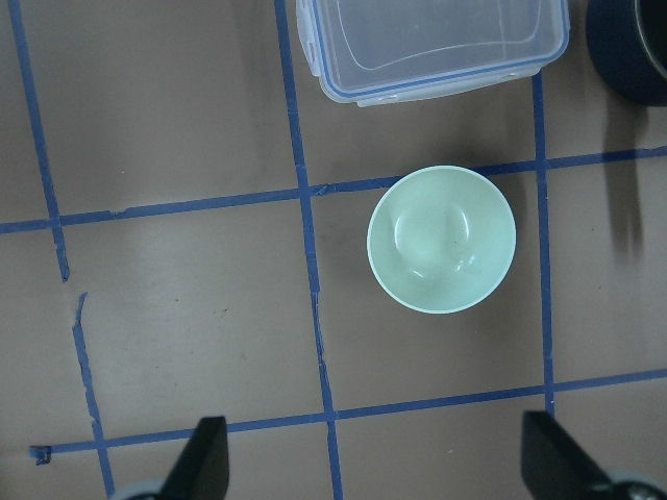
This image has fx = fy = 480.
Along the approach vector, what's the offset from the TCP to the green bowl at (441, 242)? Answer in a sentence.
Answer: The axial distance from the jaws to the green bowl at (441, 242) is 0.335m.
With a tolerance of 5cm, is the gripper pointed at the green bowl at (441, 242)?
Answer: No
